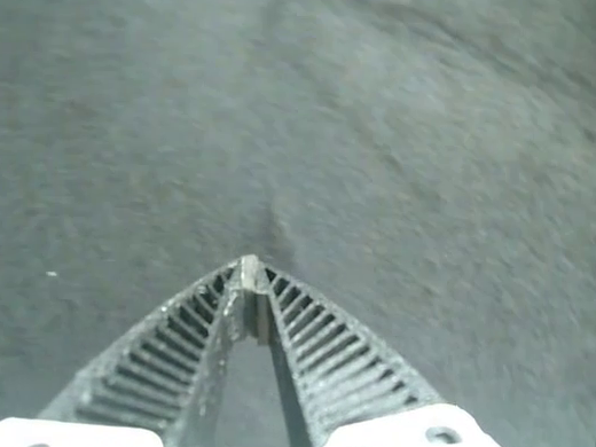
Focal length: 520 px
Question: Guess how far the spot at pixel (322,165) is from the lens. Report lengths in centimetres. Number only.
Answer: 19.4

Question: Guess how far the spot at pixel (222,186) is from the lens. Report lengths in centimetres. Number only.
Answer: 19.1

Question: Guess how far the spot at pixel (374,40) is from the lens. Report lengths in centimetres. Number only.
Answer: 20.6

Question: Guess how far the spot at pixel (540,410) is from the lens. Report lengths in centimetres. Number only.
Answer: 17.6

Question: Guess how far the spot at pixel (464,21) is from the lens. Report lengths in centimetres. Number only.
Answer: 20.9

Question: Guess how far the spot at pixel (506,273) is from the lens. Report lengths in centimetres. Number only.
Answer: 18.7

